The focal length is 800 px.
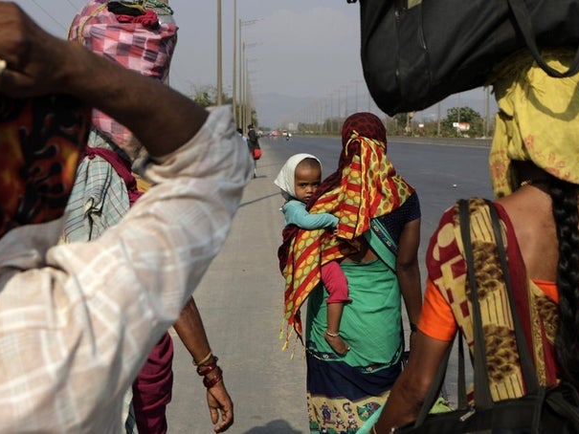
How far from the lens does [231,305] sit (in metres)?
7.15

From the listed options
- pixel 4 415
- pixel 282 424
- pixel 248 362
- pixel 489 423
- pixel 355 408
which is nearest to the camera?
pixel 4 415

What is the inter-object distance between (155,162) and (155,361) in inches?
59.7

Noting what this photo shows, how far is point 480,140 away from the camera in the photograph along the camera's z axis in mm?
53555

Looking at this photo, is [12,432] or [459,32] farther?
[459,32]

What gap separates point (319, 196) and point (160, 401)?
1527mm

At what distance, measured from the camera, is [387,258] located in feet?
12.2

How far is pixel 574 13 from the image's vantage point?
6.26ft

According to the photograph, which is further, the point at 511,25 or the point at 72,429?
the point at 511,25

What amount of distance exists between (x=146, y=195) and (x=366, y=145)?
8.64 feet

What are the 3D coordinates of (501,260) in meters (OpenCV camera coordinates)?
(0.48, 0.10, 1.83)

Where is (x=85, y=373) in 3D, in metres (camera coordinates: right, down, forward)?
(-0.27, 0.21, 1.07)

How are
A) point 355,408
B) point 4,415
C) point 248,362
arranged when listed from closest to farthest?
point 4,415
point 355,408
point 248,362

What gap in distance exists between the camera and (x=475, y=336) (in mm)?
1825

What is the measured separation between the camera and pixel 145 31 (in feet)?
8.07

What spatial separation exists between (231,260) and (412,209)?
5843 mm

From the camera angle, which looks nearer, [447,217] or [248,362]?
[447,217]

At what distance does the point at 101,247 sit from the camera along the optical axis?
1.14 m

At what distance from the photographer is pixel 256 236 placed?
37.6ft

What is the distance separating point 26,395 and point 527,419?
1134 millimetres

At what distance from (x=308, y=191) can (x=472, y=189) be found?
1405 centimetres

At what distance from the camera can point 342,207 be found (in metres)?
3.76

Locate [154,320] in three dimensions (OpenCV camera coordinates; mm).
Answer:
(-195, 150, 1156)
